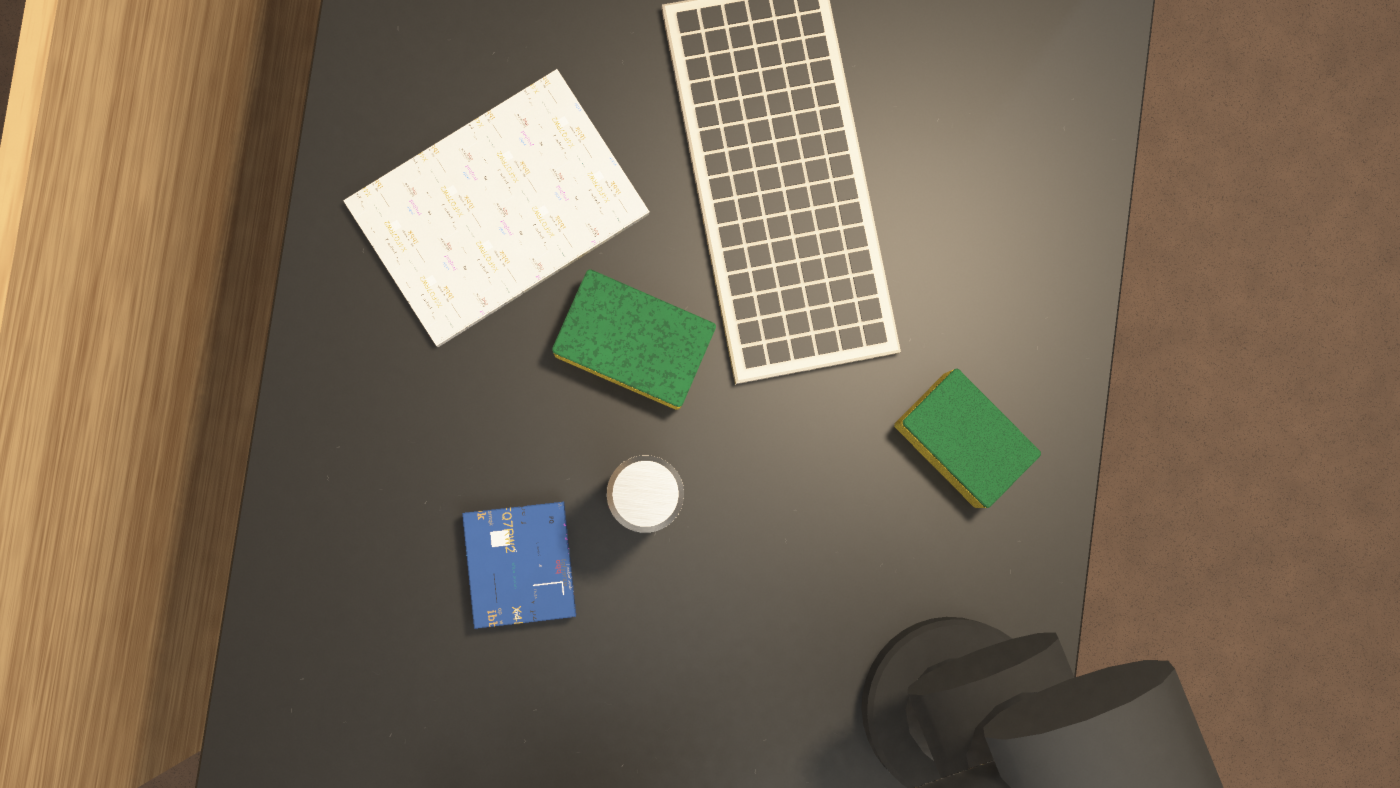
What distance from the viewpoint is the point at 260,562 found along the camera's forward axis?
1.182 metres

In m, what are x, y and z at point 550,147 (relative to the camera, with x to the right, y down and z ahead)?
(-0.115, -0.190, 1.204)

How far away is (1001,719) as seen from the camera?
831 millimetres

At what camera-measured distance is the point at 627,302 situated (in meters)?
1.173

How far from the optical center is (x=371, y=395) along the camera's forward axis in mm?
1196

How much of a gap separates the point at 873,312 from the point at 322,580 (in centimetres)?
46.7

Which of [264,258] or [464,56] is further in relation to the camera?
[264,258]

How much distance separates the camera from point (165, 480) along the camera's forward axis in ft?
4.614

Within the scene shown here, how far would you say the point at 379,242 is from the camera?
3.911 feet

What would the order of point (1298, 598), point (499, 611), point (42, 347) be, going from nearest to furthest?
point (42, 347) → point (499, 611) → point (1298, 598)

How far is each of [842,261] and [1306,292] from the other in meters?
1.127

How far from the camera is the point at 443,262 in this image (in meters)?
1.194

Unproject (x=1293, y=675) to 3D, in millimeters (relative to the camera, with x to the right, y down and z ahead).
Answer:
(778, 369, 2051)

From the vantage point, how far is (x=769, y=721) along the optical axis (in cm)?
119.4

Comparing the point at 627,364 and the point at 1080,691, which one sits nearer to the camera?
the point at 1080,691

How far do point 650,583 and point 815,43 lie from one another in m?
0.437

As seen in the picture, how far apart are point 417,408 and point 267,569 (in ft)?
0.542
